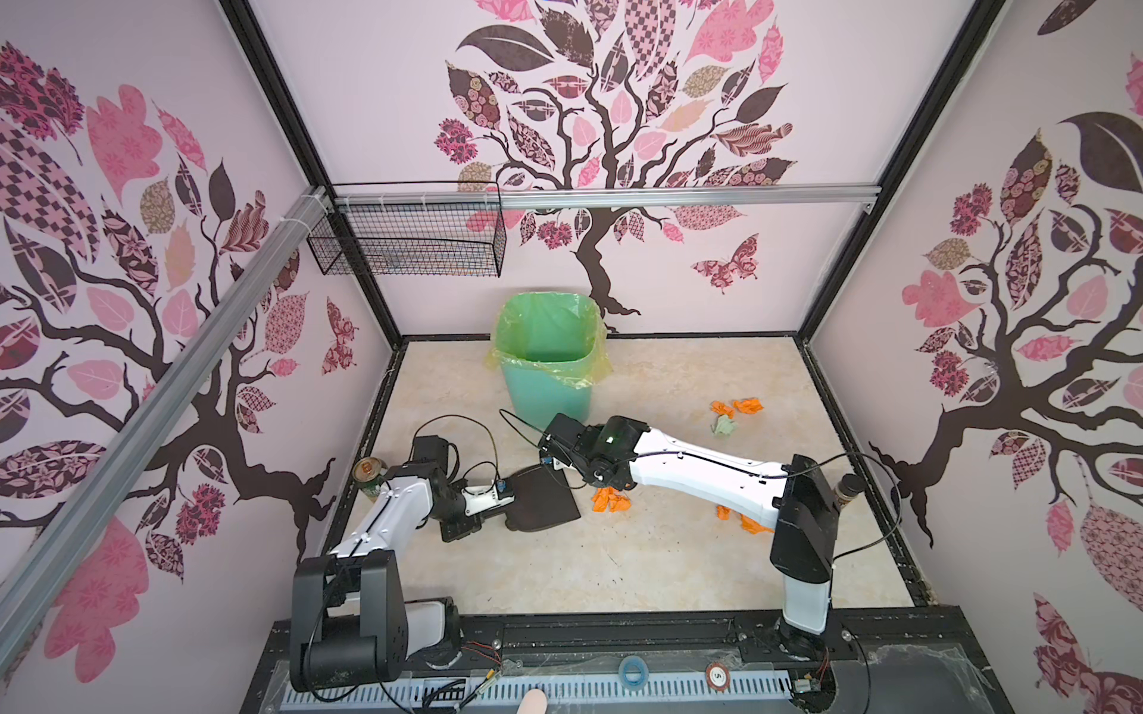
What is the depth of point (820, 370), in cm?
121.8
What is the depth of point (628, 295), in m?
1.20
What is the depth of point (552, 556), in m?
0.86
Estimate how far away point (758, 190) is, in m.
0.95
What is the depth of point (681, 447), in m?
0.54
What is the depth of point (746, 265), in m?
1.13
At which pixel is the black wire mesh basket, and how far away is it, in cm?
(460, 238), 81.4 cm
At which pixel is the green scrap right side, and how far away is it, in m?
(724, 425), 1.030 m
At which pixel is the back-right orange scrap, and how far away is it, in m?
(751, 405), 1.078 m
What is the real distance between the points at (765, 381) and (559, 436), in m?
0.75
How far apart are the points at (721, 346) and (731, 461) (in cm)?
76.4
